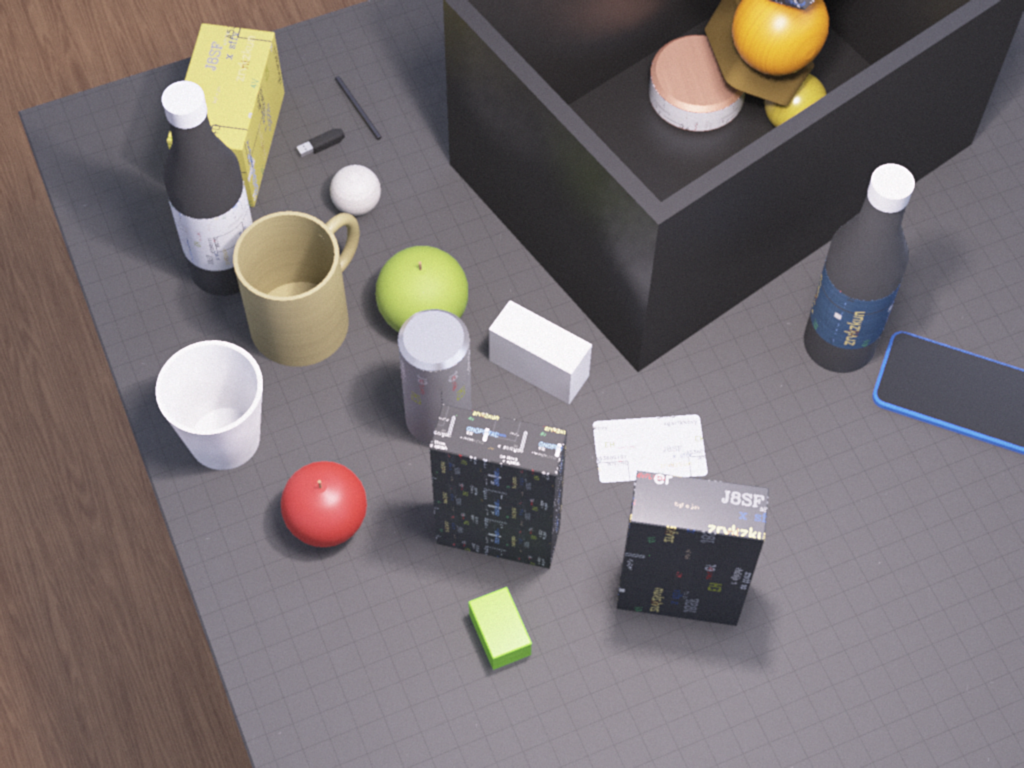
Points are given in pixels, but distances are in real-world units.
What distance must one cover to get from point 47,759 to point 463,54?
1.02 metres

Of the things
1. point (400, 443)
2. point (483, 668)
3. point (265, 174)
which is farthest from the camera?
point (265, 174)

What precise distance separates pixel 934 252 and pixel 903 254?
194mm

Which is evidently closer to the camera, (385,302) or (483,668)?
(483,668)

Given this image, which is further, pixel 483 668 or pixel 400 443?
pixel 400 443

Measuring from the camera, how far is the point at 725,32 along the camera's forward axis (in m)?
1.54

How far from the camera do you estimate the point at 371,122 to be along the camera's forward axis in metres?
1.60

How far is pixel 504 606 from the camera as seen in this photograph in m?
1.36

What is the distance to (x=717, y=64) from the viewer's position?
159.0 centimetres

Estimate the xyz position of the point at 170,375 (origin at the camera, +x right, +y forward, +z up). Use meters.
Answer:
(-0.263, 1.394, 0.007)

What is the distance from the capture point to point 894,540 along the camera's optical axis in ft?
4.65

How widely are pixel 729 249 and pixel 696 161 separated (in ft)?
0.63

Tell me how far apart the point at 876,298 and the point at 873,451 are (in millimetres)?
139

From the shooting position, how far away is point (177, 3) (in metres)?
2.53

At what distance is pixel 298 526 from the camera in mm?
1372

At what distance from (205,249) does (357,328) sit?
0.466 feet

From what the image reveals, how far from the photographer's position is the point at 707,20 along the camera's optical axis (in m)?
1.66

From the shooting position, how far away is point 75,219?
5.099 feet

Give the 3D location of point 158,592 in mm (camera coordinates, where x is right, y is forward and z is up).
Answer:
(-412, 2110, -243)

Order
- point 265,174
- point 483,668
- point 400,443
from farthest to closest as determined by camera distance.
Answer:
point 265,174 → point 400,443 → point 483,668

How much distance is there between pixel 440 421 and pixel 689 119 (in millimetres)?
450

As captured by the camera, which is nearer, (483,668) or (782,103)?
(483,668)

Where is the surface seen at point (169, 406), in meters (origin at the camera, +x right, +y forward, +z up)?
(-0.264, 1.396, -0.017)
